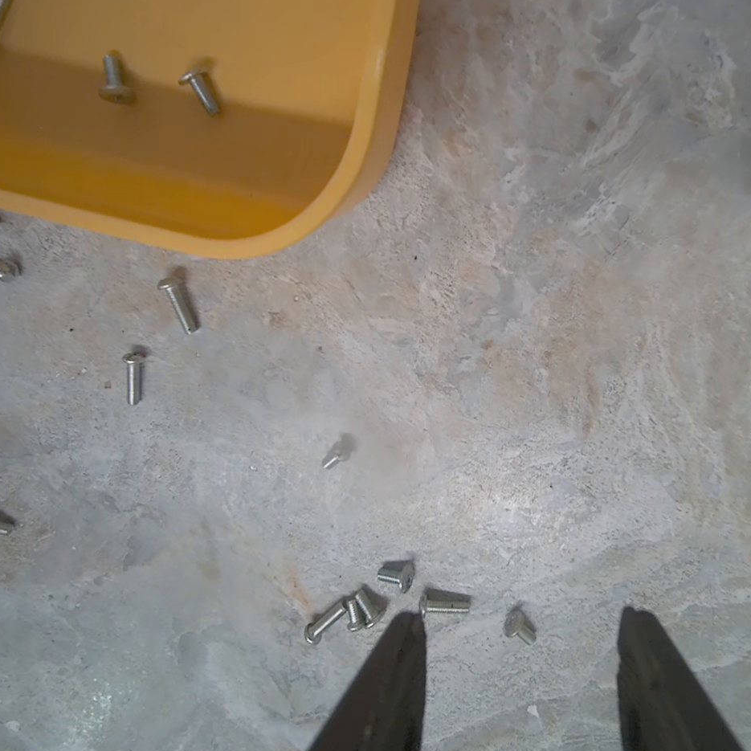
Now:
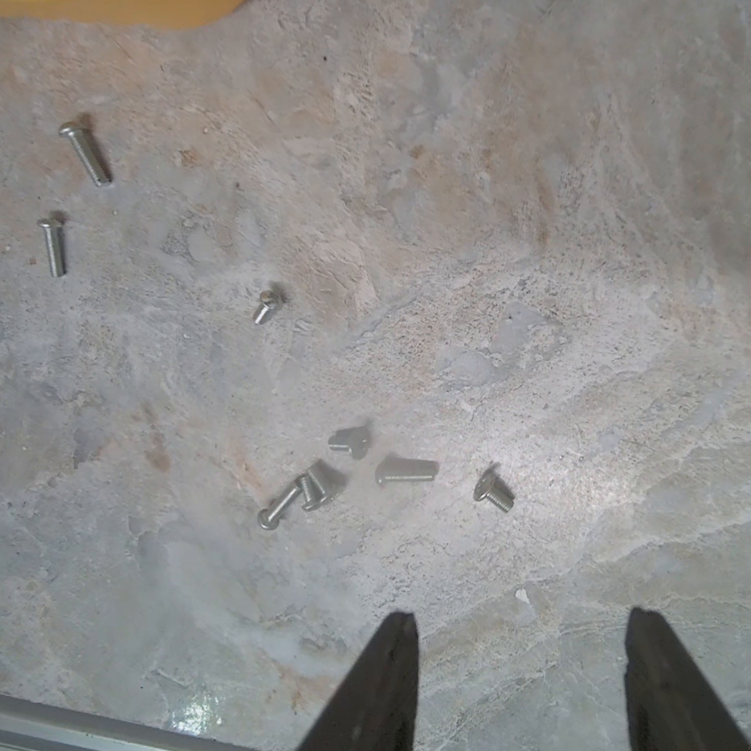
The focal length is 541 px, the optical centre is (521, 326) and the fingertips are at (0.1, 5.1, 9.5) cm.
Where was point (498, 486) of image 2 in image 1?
[523, 620]
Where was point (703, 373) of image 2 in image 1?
[704, 548]
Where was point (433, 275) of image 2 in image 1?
[488, 444]
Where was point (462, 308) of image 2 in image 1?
[510, 474]
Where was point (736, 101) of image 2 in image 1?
out of view
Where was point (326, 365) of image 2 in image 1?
[382, 507]
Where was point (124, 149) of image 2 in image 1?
[215, 303]
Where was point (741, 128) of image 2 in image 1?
out of view
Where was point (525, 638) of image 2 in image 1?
[531, 745]
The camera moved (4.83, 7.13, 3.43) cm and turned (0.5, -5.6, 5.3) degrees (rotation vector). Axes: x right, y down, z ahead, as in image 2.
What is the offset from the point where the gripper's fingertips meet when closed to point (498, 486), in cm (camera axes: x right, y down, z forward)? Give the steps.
Match in image 1: (523, 620)
Lens distortion: small, but non-square pixels can throw off triangulation
Depth ≈ 22.2 cm
Right of the camera ≈ -0.9 cm
Down from the camera ≈ 6.1 cm
From the fingertips = (right, down, depth) - fingertips = (-0.9, 6.1, 22.2) - (0.1, 5.1, 9.5) = (-1.0, 1.0, 12.7) cm
Between the fingers? no
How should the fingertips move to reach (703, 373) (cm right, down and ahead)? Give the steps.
Match in image 1: (704, 548)
Lens distortion: small, but non-square pixels can throw off triangulation
Depth ≈ 20.3 cm
Right of the camera = (x - centre x) * depth / focal length = (703 - 521) * 20.3 / 541 = 6.8 cm
Down from the camera = (y - centre y) * depth / focal length = (373 - 326) * 20.3 / 541 = 1.8 cm
From the fingertips = (right, down, depth) - fingertips = (6.8, 1.8, 20.3) - (0.1, 5.1, 9.5) = (6.7, -3.3, 10.8) cm
Between the fingers? no
